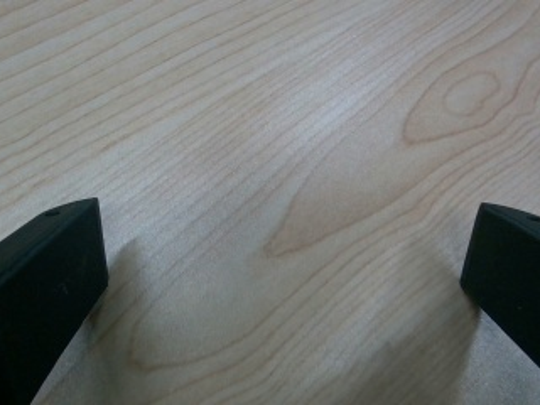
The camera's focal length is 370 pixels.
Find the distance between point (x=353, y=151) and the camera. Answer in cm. 11.5 centimetres
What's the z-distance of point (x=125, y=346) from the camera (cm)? 8.8 centimetres
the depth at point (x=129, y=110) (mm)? 117 millimetres
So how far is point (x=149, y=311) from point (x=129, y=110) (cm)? 6.5 centimetres
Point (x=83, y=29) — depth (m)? 0.131 metres
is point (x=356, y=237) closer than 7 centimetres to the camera No
